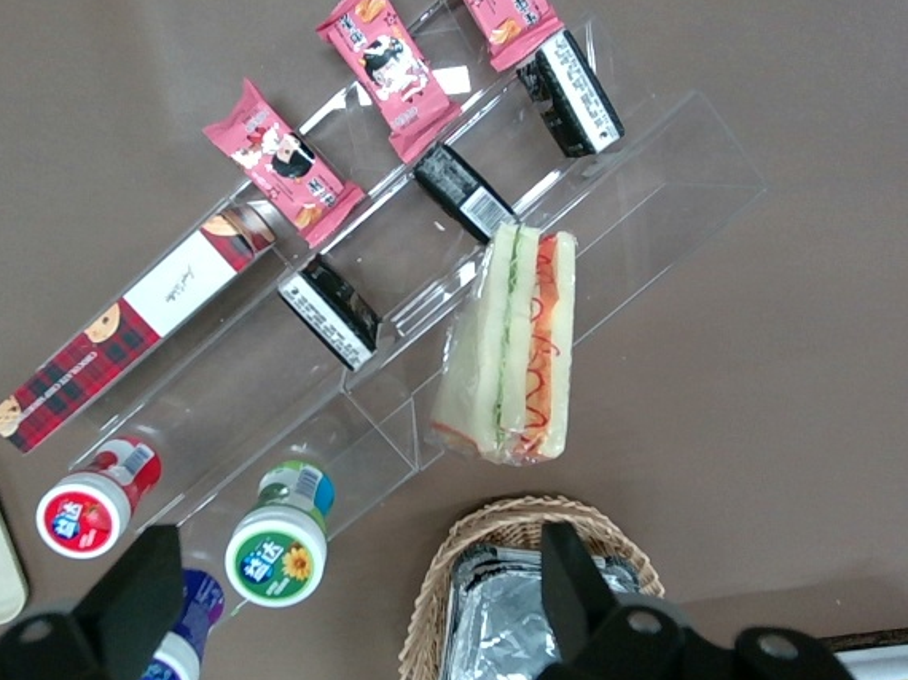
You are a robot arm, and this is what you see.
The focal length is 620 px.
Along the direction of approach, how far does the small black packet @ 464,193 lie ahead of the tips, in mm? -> around 246 millimetres
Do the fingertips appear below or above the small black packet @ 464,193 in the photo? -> below
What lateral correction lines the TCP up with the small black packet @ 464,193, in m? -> 0.045 metres right
